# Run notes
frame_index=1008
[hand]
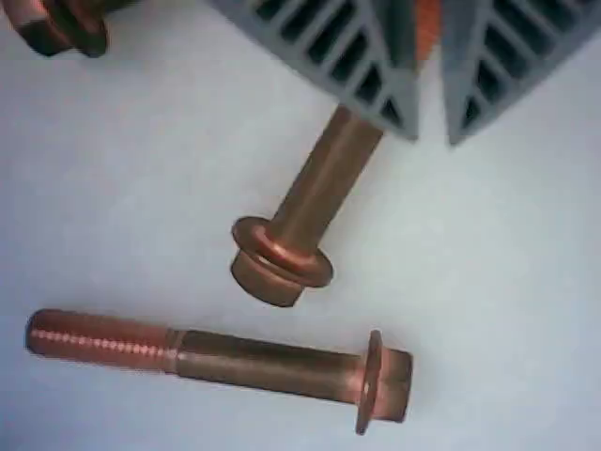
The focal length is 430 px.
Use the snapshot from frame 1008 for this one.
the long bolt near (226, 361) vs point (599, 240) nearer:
the long bolt near (226, 361)
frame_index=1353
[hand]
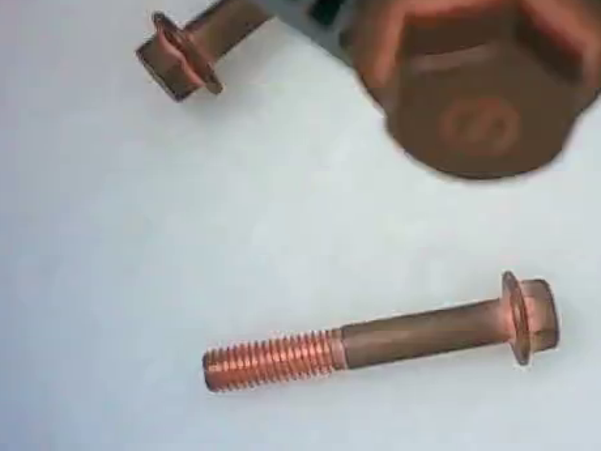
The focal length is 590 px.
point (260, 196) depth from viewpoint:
11 inches
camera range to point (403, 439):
11 inches
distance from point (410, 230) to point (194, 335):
5 inches
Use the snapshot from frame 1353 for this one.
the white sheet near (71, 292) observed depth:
12 inches
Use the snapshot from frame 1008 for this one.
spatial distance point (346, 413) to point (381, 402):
1 inch
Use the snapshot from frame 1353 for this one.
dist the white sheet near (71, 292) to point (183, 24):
6 inches
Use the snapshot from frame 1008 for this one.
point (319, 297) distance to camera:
7 inches
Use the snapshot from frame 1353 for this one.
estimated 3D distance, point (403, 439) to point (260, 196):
5 inches
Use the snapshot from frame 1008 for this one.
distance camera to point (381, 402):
5 inches
